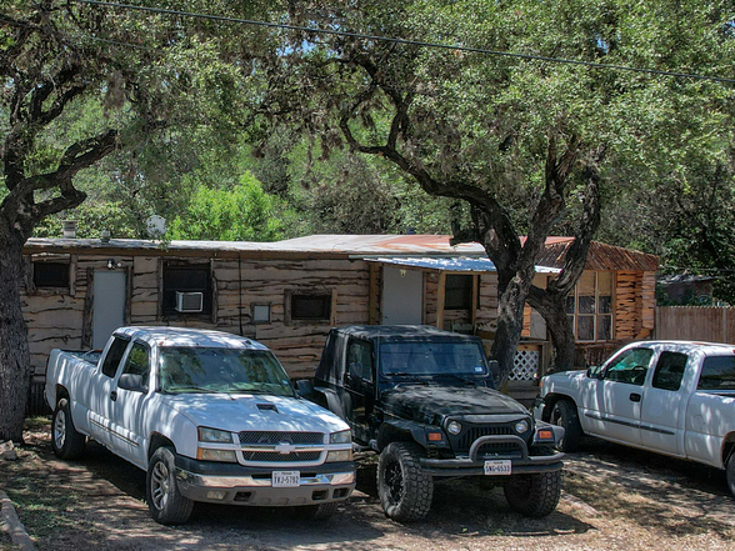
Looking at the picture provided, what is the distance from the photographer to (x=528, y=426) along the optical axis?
39.5 feet

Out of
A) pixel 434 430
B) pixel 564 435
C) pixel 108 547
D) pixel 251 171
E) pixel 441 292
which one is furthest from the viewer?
pixel 251 171

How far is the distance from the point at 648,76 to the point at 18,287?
8280 mm

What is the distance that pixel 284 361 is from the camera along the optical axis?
19.6 m

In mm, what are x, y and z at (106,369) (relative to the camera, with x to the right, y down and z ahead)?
(-3107, 1125, 12504)

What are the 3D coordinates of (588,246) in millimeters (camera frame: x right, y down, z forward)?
(3098, -440, 16411)

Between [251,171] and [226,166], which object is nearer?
[226,166]

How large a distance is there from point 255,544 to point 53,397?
4.81m

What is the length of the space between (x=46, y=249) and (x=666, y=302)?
1768cm

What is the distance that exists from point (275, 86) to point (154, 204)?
2762mm

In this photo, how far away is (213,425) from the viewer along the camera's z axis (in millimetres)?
10277

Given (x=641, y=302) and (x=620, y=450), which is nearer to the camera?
(x=620, y=450)

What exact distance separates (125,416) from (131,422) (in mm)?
212

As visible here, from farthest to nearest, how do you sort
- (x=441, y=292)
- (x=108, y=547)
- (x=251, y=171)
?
(x=251, y=171) > (x=441, y=292) > (x=108, y=547)

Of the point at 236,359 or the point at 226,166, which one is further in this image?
the point at 226,166

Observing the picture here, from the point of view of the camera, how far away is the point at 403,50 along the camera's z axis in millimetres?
15221

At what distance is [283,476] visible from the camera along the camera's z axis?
10.4 m

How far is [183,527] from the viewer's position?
1059 cm

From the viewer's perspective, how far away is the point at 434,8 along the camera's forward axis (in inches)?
581

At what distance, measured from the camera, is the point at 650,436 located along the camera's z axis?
1475 cm

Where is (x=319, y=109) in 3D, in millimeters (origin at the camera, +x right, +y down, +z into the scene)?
(-745, -2477, 15973)

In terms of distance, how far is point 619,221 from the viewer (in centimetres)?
3029

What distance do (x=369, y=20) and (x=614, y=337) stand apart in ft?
38.2
